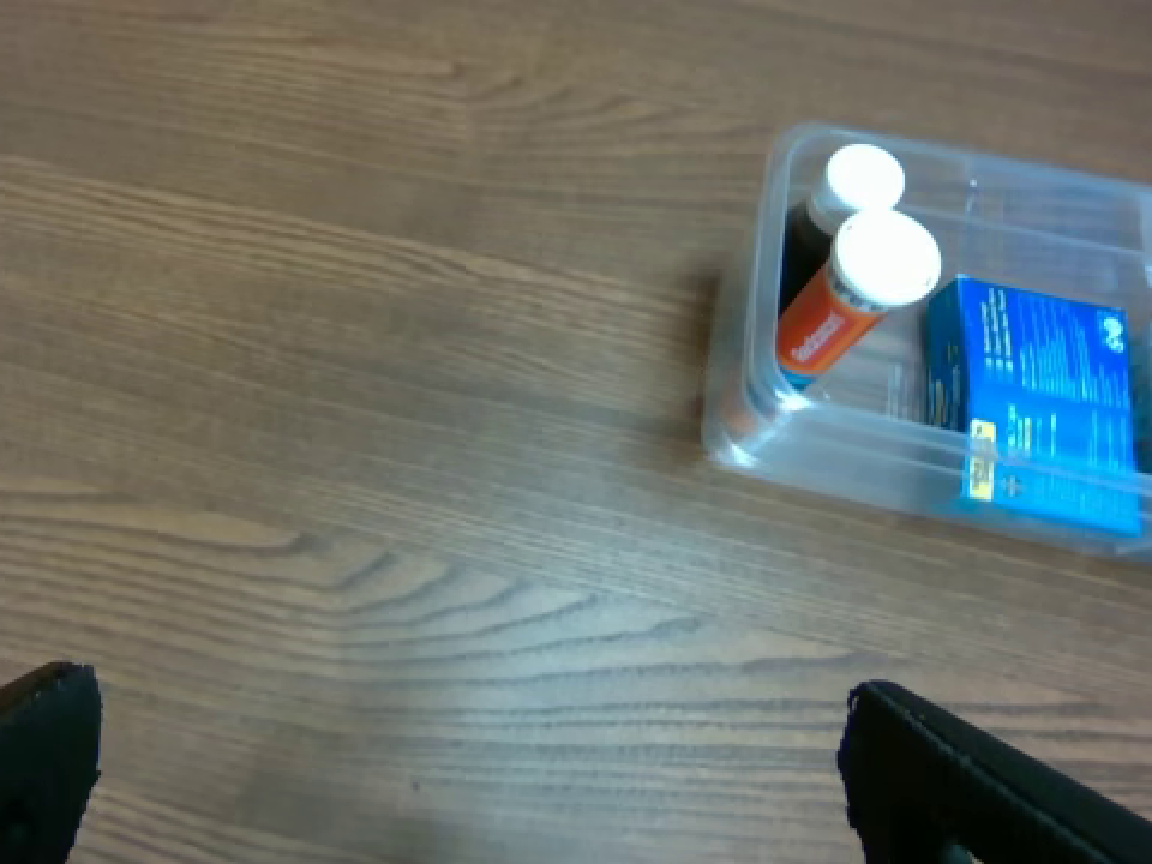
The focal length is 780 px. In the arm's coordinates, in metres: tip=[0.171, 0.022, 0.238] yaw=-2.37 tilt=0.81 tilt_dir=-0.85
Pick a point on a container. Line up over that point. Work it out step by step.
Container: at (1107, 241)
Going straight down, the gripper lands at: (431, 715)
Error right in the picture: about 0.287 m
Error up in the picture: about 0.196 m
Picture right, in the arm's axes = (cos(yaw), sin(yaw)) = (cos(-2.37), sin(-2.37)) = (-0.717, -0.697)
Picture up, in the arm's axes = (-sin(yaw), cos(yaw)) = (0.697, -0.717)
Move = error right * picture right + error up * picture up = 0.287 * (-0.717, -0.697) + 0.196 * (0.697, -0.717) = (-0.069, -0.341) m
New position = tip + move = (0.171, 0.022) + (-0.069, -0.341) = (0.102, -0.319) m
Distance to move = sqrt((-0.069)^2 + (-0.341)^2) = 0.348 m
Lined up to begin with (within 0.02 m)? 0.348 >= 0.02, so no
